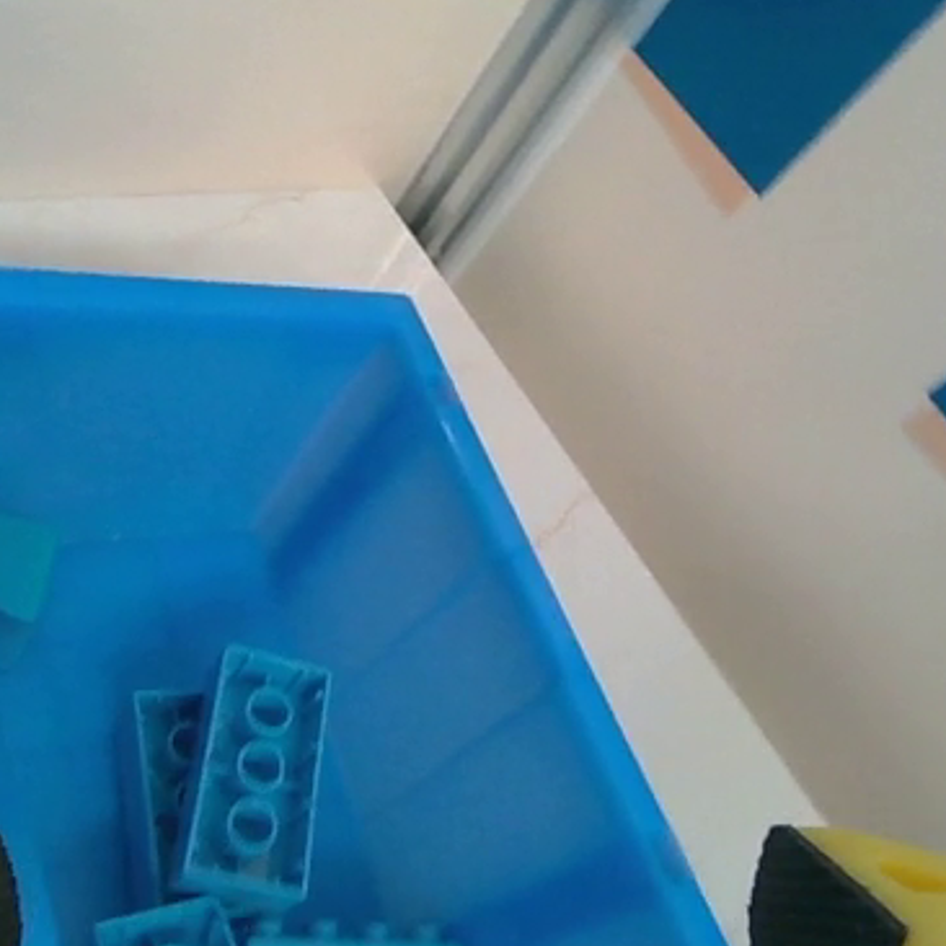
Camera-to-light blue legos range? 265 mm
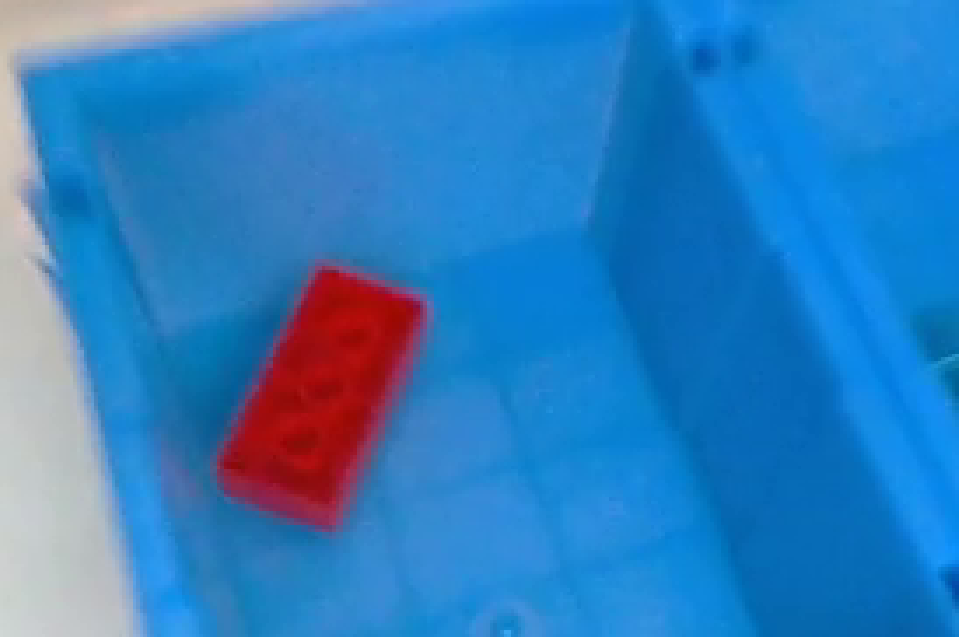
Camera-to-central divider range? 348 mm
